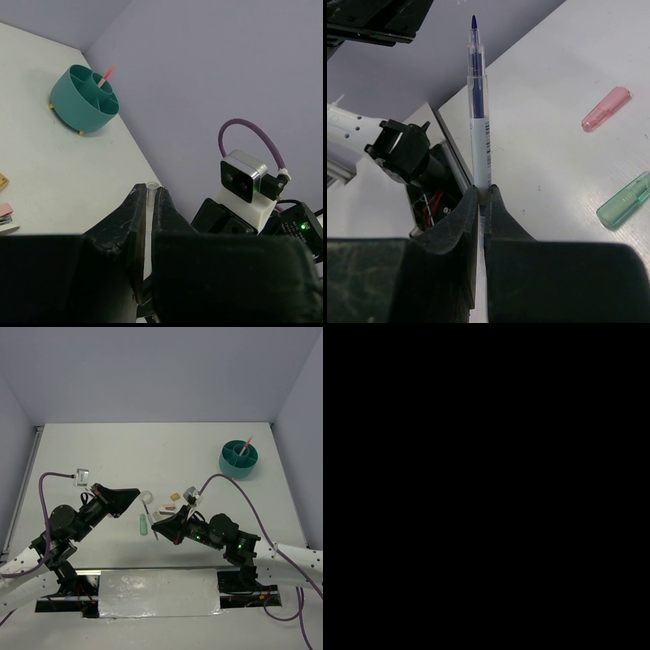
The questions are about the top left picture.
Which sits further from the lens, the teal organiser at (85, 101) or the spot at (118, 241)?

the teal organiser at (85, 101)

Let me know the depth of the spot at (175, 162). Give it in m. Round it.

Depth: 0.83 meters.

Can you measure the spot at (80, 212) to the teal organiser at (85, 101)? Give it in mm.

Close to 231 millimeters.

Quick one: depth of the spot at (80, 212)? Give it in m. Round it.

0.51 meters from the camera.

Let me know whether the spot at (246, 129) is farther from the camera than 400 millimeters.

yep

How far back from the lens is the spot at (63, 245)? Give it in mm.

Looks like 34 millimeters.

